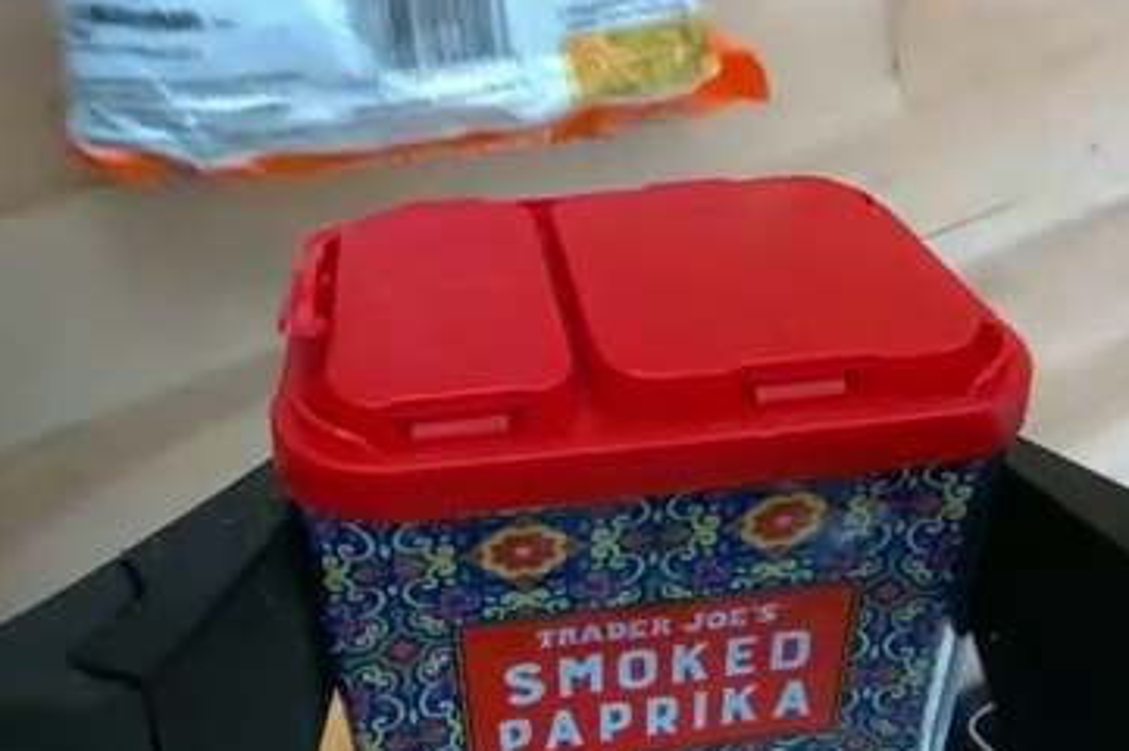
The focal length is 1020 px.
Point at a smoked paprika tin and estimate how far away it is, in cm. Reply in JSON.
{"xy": [648, 408], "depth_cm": 8.0}
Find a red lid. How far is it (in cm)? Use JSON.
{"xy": [711, 333], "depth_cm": 8.5}
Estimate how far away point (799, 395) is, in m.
0.082
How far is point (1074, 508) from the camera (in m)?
0.081
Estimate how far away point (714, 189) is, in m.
0.109
